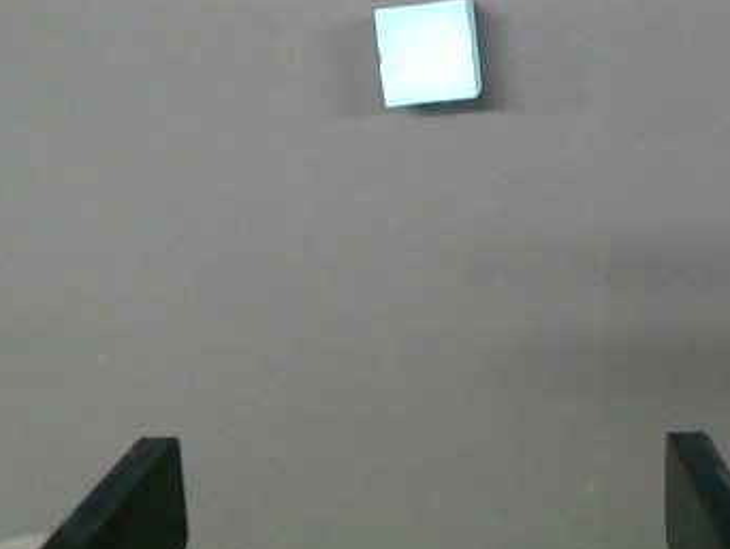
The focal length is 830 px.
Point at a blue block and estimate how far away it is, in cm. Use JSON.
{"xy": [427, 39], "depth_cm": 52.1}
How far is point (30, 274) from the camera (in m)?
0.626
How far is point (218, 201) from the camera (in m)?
0.607
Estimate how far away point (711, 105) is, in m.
0.573
